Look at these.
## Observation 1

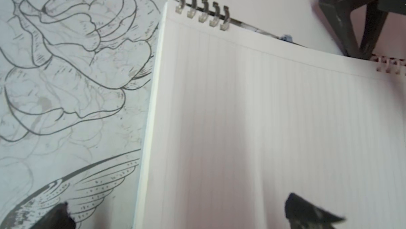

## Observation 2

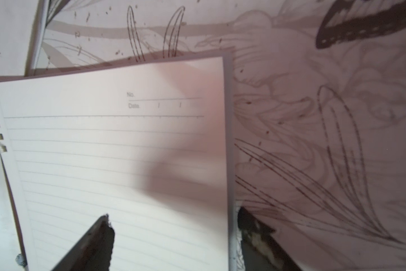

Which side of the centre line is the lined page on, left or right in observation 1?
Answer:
right
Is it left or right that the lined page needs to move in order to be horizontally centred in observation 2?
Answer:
right
